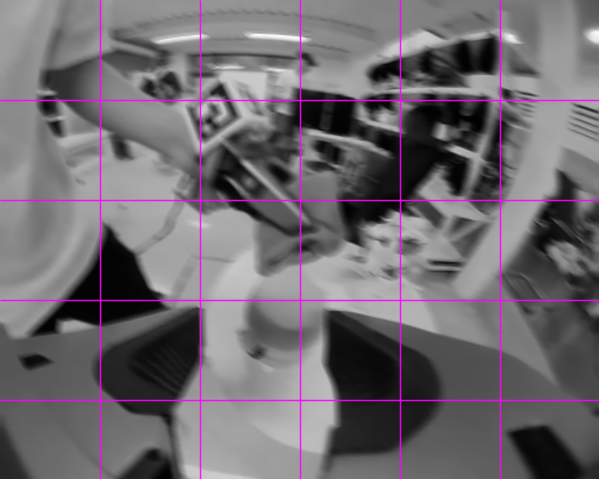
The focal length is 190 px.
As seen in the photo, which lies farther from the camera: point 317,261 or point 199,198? point 317,261
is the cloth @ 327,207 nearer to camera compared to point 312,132 yep
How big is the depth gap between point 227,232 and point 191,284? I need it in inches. 20.2 inches
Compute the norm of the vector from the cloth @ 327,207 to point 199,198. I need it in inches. 5.9 inches
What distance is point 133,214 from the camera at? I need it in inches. 60.0 inches
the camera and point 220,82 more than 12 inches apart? nope
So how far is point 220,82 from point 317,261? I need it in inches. 18.3 inches
